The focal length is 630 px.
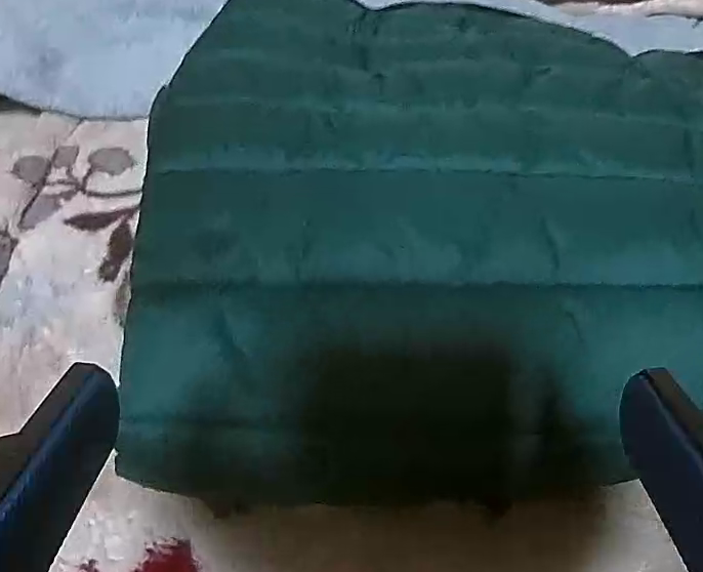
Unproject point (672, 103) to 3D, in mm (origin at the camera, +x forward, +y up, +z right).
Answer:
(242, 77, 141)

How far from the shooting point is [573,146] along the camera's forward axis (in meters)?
0.21

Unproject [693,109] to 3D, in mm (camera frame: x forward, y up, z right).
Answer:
(240, 74, 150)

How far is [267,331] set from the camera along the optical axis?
0.18m

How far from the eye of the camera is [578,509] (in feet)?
0.69

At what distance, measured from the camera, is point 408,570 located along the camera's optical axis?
0.20m

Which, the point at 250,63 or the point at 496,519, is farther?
the point at 250,63

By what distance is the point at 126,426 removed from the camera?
17.7 cm

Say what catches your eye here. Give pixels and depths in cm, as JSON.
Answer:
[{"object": "folded light blue garment", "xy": [50, 50], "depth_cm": 34.9}, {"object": "dark green quilted jacket", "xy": [542, 235], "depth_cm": 18.7}]

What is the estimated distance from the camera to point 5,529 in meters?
0.07

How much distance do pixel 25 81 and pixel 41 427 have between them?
1.029 feet

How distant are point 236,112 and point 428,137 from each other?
0.07 m

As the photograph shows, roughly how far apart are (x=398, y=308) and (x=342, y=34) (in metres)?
0.17

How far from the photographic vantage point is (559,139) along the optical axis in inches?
8.45

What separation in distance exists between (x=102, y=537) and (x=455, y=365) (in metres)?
0.14

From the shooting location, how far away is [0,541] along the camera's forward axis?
7.2 centimetres

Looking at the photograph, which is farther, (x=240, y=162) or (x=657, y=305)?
(x=240, y=162)

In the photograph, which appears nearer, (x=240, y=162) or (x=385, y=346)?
(x=385, y=346)
